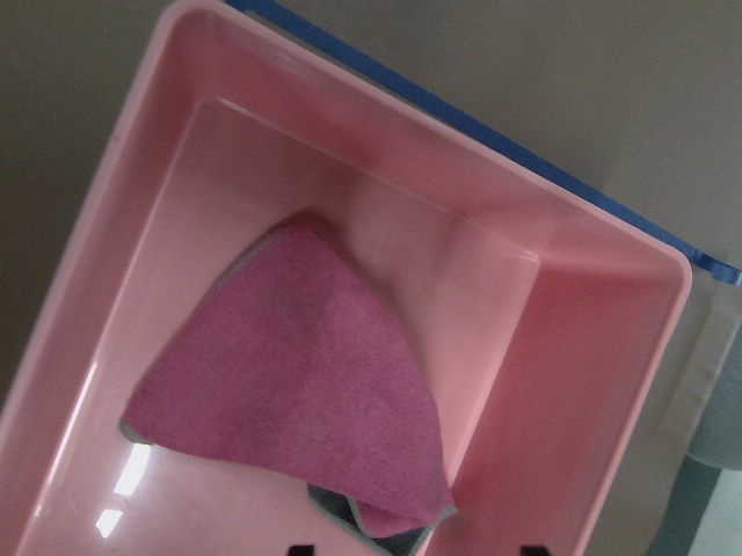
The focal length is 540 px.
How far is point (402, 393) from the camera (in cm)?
29.7
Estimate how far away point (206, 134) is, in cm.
26.8
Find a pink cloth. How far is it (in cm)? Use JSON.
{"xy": [290, 375], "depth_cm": 28.0}
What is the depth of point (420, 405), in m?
0.302
